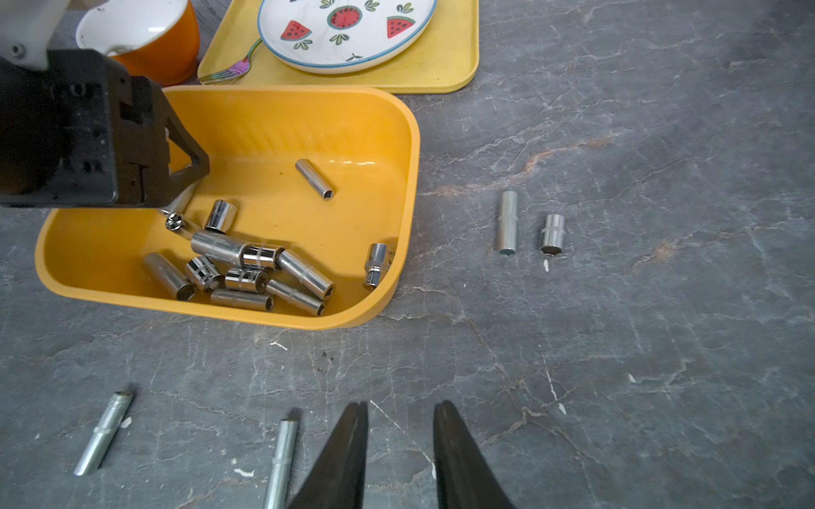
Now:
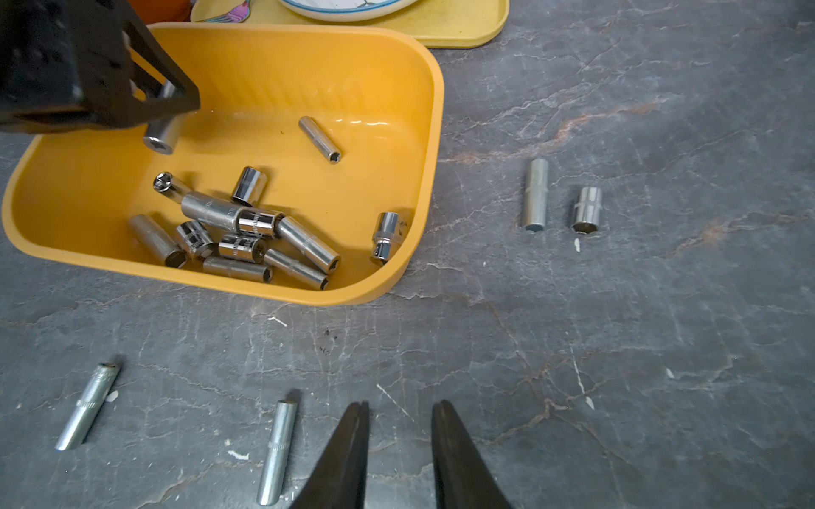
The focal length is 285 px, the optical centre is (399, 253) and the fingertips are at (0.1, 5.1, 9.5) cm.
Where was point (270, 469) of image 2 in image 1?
[274, 484]
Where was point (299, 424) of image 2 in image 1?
[300, 440]
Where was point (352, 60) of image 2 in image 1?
[341, 113]
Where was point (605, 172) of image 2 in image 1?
[568, 200]
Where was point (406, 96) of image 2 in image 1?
[389, 140]
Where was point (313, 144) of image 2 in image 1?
[309, 184]
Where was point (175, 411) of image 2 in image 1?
[185, 434]
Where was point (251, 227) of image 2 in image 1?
[254, 261]
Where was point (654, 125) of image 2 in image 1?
[609, 156]
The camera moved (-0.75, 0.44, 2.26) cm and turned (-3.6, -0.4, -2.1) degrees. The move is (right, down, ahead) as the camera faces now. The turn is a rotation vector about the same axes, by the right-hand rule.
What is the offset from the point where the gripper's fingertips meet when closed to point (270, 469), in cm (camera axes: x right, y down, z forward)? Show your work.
In image 1: (274, 484)
Lens distortion: small, but non-square pixels can throw off triangulation
Depth ≈ 15.7 cm
Right of the camera ≈ -7.1 cm
Down from the camera ≈ 11.1 cm
Offset = (right, down, depth) - fingertips = (-7.1, 11.1, 15.7) - (0.1, 5.1, 9.5) = (-7.2, 6.0, 6.2) cm
Would closing now pinch that exact spot? no
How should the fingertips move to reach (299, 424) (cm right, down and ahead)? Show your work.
In image 1: (300, 440)
Lens distortion: small
With the camera's turn undone = (300, 440) rotated by (3.6, 0.4, 2.1) degrees = (300, 411)
Parallax in y = 411 - 424 = -13 px
Pixels from centre = 411 - 253 = 158 px
Depth = (focal length · move down - pixels from centre · move ahead) / parallax = (285 · 0.44 - 158 · 2.26) / (-13) = (125.4 - 357.08) / (-13) = -231.68 / (-13) = 17.8 cm
Right of the camera ≈ -6.2 cm
Down from the camera ≈ 9.9 cm
Offset = (right, down, depth) - fingertips = (-6.2, 9.9, 17.8) - (0.1, 5.1, 9.5) = (-6.3, 4.8, 8.3) cm
Would closing now pinch that exact spot? no
